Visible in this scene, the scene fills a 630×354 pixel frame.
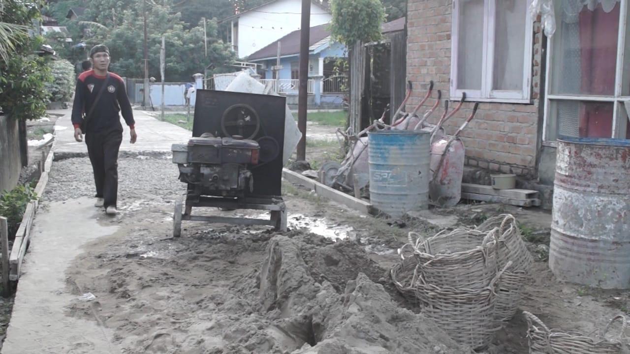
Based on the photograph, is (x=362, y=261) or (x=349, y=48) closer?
(x=362, y=261)

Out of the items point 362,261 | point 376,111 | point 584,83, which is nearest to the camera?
point 362,261

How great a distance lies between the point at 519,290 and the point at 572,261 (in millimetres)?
1117

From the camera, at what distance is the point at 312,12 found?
4478cm

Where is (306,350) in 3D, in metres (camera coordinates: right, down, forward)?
(-0.04, 0.77, 2.76)

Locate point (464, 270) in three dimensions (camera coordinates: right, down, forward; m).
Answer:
(0.88, 0.55, 3.68)

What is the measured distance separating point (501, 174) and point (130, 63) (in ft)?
126

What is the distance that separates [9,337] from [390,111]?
7.98 metres

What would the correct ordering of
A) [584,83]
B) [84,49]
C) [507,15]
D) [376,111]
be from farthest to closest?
[84,49]
[376,111]
[507,15]
[584,83]

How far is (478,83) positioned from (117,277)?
214 inches

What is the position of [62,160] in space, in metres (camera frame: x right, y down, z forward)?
(-4.92, -0.32, 12.19)

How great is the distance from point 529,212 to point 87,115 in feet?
17.1

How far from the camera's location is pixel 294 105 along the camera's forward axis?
111 feet

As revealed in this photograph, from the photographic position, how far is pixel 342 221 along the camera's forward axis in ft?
23.8

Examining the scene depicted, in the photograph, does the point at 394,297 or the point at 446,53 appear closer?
the point at 394,297

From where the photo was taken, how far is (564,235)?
16.2 feet

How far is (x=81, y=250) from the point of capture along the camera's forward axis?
5.90 metres

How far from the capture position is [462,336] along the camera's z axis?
3719mm

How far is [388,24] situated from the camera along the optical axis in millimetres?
15445

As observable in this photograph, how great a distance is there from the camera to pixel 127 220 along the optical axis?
7.19 meters

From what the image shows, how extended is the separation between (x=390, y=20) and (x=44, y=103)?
28.1m

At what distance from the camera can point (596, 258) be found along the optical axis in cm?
477

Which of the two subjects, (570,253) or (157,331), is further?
(570,253)
